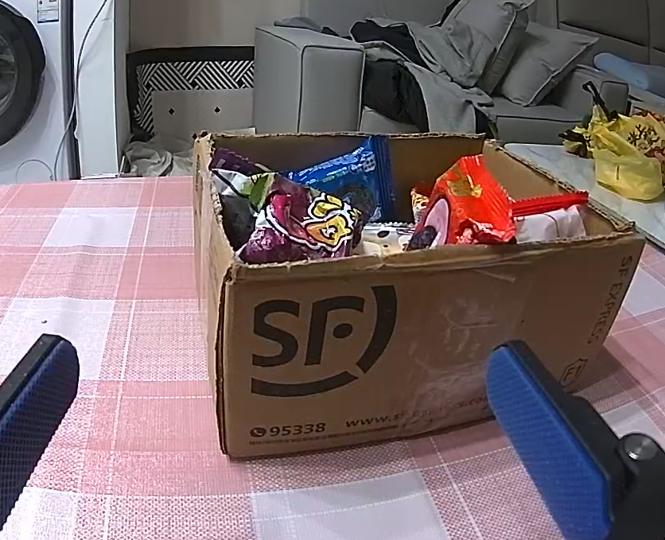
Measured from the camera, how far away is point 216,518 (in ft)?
0.72

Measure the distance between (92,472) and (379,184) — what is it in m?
0.28

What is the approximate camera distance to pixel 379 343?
0.23 meters

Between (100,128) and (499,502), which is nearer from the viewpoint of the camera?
(499,502)

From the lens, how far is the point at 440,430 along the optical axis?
0.943 feet

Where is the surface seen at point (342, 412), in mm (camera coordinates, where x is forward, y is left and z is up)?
(249, -6, -74)

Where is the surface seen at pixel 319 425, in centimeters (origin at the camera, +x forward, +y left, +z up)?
(25.0, 0.6, -8.2)

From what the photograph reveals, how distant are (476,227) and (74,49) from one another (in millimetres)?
1693

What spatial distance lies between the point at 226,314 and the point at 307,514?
116 mm

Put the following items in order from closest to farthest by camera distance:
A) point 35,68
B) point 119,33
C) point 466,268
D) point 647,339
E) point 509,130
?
point 466,268 → point 647,339 → point 35,68 → point 119,33 → point 509,130

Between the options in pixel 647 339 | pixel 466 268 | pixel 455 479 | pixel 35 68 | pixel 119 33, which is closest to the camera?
pixel 466 268

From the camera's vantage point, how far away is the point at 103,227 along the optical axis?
46.9 centimetres

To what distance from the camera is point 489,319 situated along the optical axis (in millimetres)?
235

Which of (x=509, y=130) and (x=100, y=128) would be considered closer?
(x=100, y=128)

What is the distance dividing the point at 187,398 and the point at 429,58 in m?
1.79

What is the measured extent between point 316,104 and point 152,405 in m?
1.31

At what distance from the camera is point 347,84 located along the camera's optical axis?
144.9cm

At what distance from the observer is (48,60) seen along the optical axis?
4.456ft

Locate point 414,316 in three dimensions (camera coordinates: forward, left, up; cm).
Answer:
(22.2, -3.7, -2.1)

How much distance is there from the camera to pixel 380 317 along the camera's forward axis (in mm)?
217

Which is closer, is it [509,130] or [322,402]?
[322,402]

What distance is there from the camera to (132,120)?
86.18 inches

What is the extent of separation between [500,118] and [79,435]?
6.135ft
